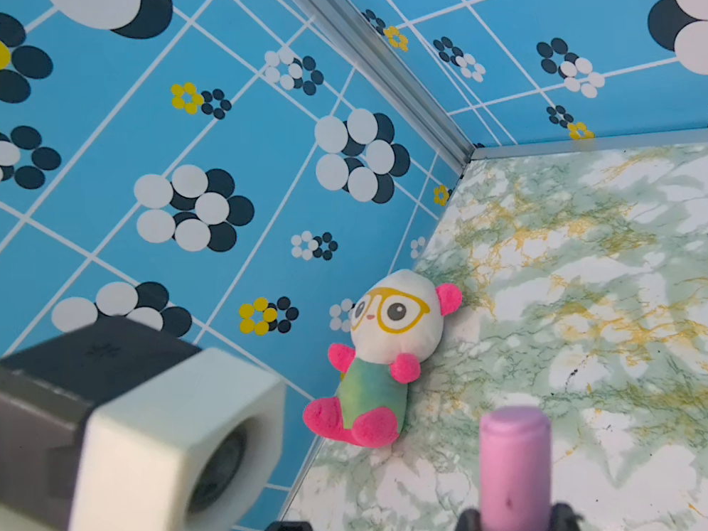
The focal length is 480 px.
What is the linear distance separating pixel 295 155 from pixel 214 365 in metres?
0.581

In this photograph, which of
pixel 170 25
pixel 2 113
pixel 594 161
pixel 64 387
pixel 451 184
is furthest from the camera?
pixel 451 184

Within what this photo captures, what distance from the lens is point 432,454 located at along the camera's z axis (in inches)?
19.13

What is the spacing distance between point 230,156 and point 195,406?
569mm

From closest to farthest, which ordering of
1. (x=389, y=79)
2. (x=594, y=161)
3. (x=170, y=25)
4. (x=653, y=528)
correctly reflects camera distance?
(x=653, y=528)
(x=594, y=161)
(x=170, y=25)
(x=389, y=79)

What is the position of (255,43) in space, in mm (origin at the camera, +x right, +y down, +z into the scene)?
(-108, -255, 643)

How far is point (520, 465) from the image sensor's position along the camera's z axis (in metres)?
0.074

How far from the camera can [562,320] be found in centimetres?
43.0

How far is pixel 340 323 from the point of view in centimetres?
73.2

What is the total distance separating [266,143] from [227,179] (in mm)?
65

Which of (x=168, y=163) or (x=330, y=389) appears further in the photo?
(x=330, y=389)

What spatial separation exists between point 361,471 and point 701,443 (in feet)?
1.220

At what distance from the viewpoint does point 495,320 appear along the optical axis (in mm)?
506

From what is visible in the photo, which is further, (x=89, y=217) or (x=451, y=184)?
(x=451, y=184)

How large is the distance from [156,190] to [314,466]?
1.157 feet

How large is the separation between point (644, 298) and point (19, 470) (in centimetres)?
40.4

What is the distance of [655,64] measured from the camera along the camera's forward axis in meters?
0.411

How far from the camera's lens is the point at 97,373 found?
115mm

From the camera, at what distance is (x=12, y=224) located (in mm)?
574

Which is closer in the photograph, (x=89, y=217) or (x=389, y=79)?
(x=89, y=217)

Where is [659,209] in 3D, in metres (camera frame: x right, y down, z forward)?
(0.291, -0.052, 0.398)

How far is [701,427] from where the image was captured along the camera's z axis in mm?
285

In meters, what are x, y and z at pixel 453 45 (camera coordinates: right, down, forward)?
(0.127, -0.261, 0.590)
